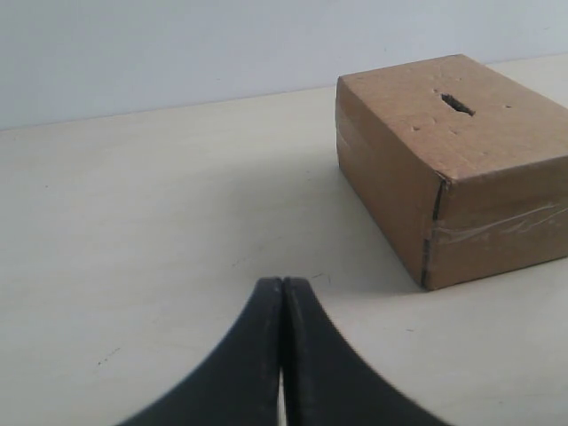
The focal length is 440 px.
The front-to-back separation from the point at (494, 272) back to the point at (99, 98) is 12 inches.
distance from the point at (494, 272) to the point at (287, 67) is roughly 17 inches
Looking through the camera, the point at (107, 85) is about 25 inches away.
